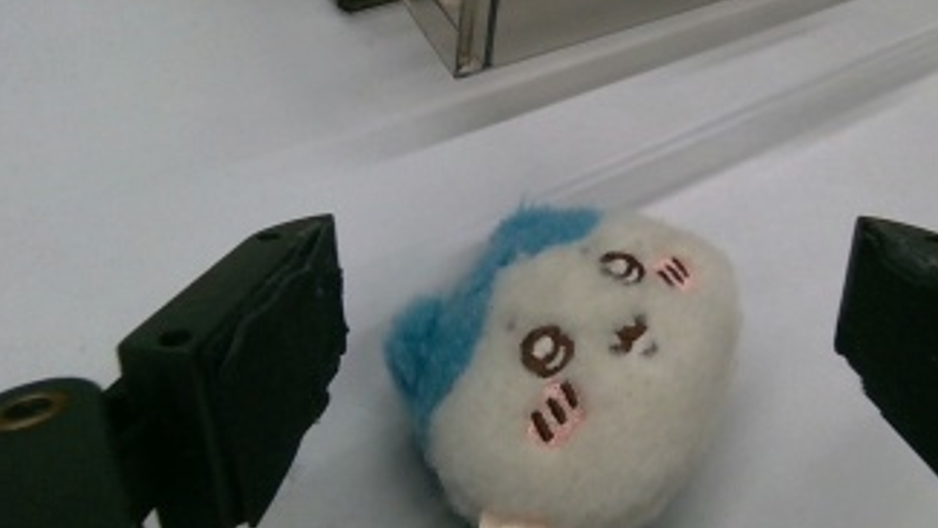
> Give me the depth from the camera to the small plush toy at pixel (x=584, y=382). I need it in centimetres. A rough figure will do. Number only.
9
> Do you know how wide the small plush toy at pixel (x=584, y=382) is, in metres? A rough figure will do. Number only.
0.06
